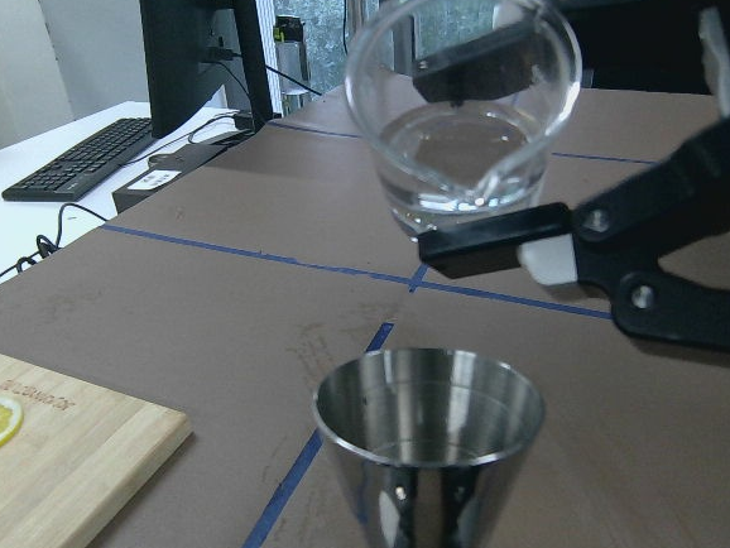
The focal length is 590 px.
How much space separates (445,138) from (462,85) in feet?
0.047

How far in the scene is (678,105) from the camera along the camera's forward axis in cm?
104.0

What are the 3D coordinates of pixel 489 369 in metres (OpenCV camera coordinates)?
(0.047, 0.036, 0.219)

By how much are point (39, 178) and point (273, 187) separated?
564 millimetres

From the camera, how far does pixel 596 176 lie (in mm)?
780

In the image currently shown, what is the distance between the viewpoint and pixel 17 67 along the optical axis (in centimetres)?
212.0

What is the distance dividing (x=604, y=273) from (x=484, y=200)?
0.036 m

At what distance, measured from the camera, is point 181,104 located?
0.924 metres

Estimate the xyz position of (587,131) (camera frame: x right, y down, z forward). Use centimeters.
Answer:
(35.7, -22.8, 93.9)

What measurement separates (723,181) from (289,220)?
2.026 ft

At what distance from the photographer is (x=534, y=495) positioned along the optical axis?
1.165 feet

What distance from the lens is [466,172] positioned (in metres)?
0.151

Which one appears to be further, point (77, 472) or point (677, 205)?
point (77, 472)

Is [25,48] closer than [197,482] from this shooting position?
No

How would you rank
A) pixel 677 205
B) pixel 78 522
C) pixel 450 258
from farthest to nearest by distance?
pixel 78 522
pixel 450 258
pixel 677 205

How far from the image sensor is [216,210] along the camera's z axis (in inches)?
29.08

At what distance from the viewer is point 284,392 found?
44.6 centimetres

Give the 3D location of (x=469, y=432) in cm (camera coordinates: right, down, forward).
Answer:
(4.0, 6.0, 22.2)

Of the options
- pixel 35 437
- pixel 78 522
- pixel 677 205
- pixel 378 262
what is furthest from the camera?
pixel 378 262

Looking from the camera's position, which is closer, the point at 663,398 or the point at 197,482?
the point at 197,482

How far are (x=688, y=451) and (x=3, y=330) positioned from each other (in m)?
0.564

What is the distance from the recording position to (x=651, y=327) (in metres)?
0.119

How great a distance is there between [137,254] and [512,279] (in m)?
0.399
